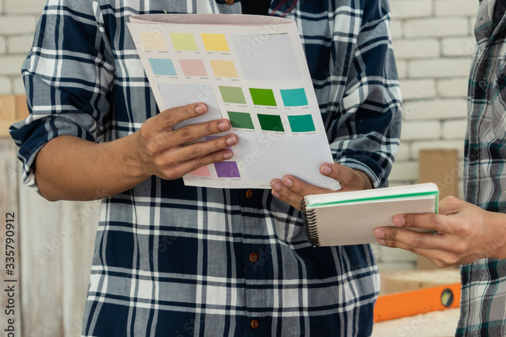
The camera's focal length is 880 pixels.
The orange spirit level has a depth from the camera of 6.7 ft.
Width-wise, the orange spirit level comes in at 0.2 ft.
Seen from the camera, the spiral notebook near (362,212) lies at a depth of 3.5 ft.
